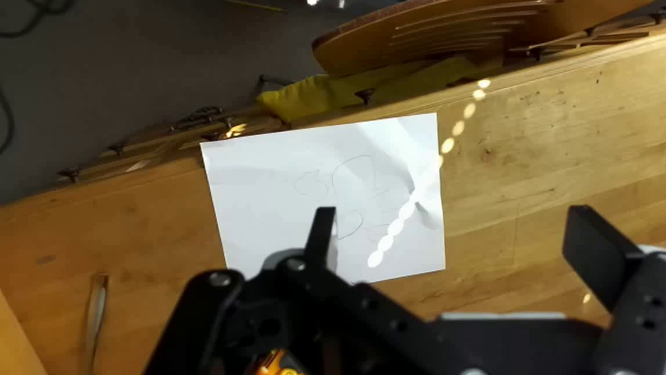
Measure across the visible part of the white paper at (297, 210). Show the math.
True size ~ 27.7 cm
Edge pixels: (216, 221), (440, 193)
Size in the image = sqrt((440 - 216)**2 + (221 - 193)**2) = 226 px
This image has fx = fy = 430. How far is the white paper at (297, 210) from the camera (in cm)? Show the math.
Distance from the camera = focal length * true size / size in the image = 430 * 27.7 / 226 = 52.7 cm
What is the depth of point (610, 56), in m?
0.545
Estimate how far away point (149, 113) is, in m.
1.148
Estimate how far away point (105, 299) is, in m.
0.499
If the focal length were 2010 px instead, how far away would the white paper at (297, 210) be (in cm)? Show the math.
Distance from the camera = focal length * true size / size in the image = 2010 * 27.7 / 226 = 246.4 cm
